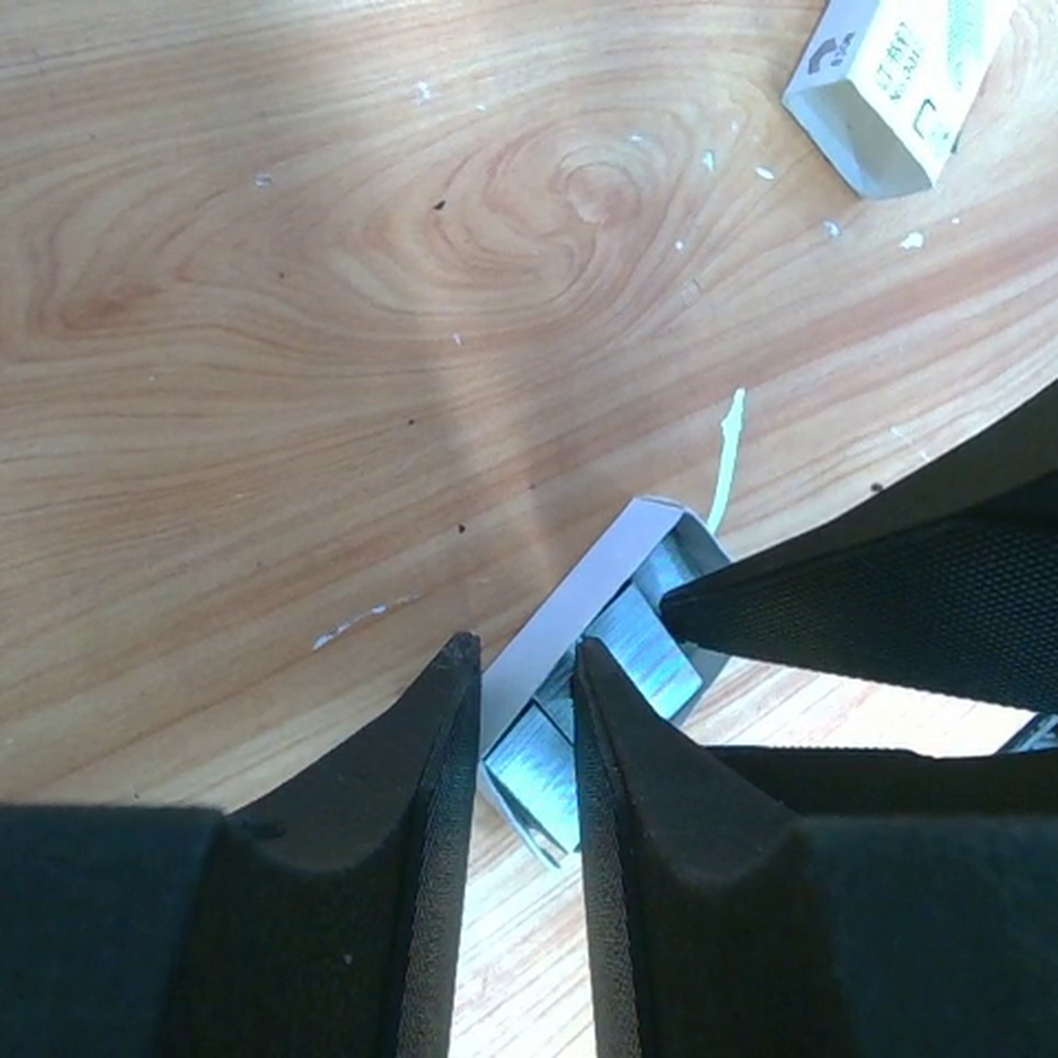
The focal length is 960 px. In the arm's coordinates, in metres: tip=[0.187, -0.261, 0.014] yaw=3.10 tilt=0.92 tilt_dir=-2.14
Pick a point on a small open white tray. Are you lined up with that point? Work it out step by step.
Small open white tray: at (587, 596)
Where the gripper would land, going straight down: (515, 654)
Error right in the picture: about 0.015 m
Error up in the picture: about 0.009 m
Picture right, in the arm's axes = (cos(yaw), sin(yaw)) = (cos(3.10), sin(3.10)) = (-0.999, 0.042)
Picture up, in the arm's axes = (-sin(yaw), cos(yaw)) = (-0.042, -0.999)
Move = error right * picture right + error up * picture up = 0.015 * (-0.999, 0.042) + 0.009 * (-0.042, -0.999) = (-0.015, -0.008) m
Goal = tip + move = (0.187, -0.261) + (-0.015, -0.008) = (0.172, -0.269) m
Distance to move = sqrt((-0.015)^2 + (-0.008)^2) = 0.017 m
Lined up (within 0.02 m)? 0.017 < 0.02, so yes
